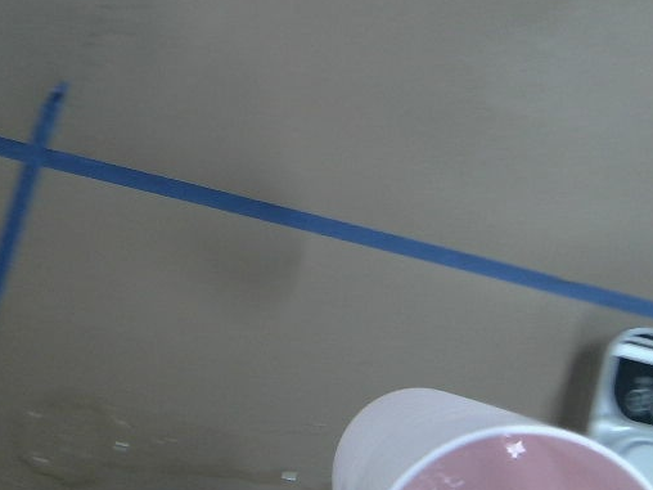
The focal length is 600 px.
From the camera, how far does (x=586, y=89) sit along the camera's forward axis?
0.368 metres

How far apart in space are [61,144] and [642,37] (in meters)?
0.351

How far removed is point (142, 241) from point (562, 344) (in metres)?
0.250

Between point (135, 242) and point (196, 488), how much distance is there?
136mm

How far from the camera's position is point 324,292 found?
13.28 inches

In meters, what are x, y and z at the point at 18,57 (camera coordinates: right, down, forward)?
(-0.163, -0.100, 0.308)

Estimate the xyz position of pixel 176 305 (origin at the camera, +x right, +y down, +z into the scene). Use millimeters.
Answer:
(-81, 33, 322)

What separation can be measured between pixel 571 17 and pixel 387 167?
15.0 cm

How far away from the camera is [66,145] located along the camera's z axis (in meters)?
0.312

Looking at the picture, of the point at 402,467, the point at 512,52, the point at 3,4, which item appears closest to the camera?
the point at 402,467

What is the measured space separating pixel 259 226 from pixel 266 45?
0.102 m

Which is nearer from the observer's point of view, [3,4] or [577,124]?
[3,4]

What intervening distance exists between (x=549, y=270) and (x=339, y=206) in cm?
13.2

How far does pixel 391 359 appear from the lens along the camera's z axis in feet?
1.128

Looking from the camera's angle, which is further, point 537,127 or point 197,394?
point 537,127

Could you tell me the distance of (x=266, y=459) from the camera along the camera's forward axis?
0.331m

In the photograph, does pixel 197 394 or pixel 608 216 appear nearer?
pixel 197 394

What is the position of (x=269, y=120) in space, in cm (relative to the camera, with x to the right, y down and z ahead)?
(-3.2, -7.0, 33.2)

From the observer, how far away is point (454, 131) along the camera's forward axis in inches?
13.85

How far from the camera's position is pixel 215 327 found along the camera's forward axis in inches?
12.84

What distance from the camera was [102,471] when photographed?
315 mm

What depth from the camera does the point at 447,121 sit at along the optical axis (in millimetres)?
351

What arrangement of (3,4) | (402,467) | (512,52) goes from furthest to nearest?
1. (512,52)
2. (3,4)
3. (402,467)
